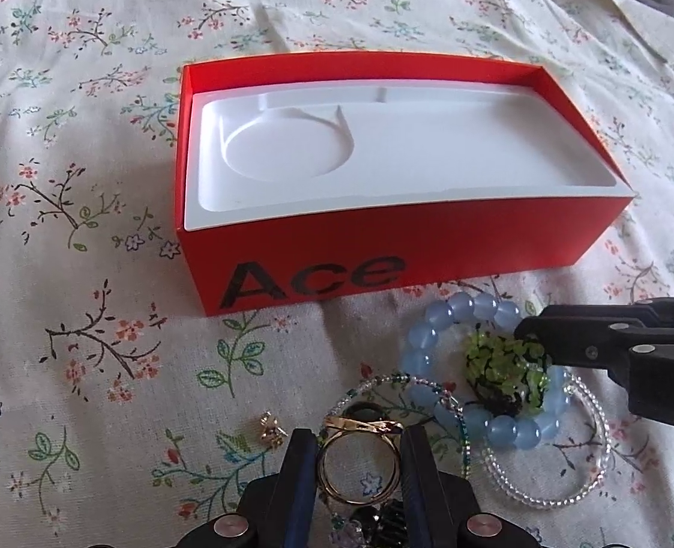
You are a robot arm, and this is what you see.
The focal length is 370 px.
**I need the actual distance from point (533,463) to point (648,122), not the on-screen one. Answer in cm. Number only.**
31.7

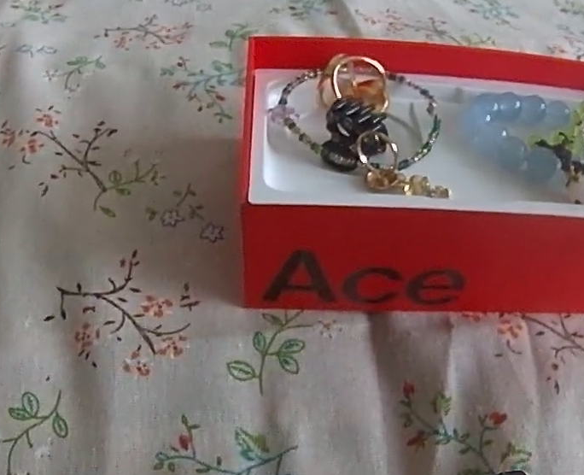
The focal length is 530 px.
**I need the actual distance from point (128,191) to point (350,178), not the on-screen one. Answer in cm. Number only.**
10.3

